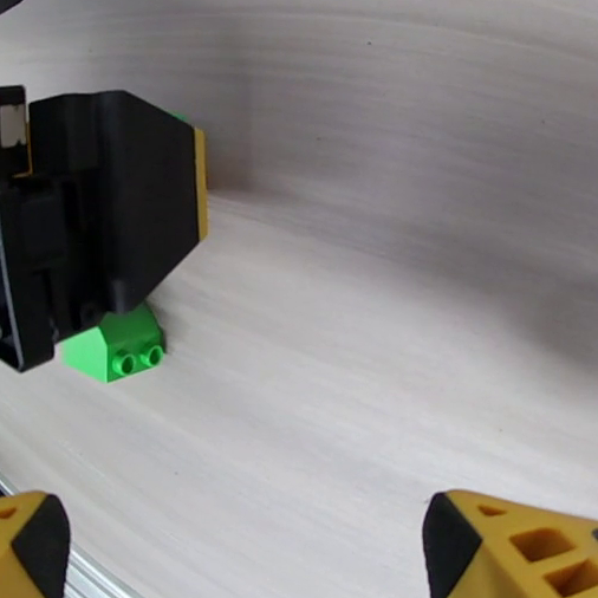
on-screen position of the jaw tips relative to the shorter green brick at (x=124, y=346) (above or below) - Below.
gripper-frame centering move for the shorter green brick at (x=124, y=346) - Left 53 millimetres, down 25 millimetres.
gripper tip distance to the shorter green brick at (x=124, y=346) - 114 millimetres.
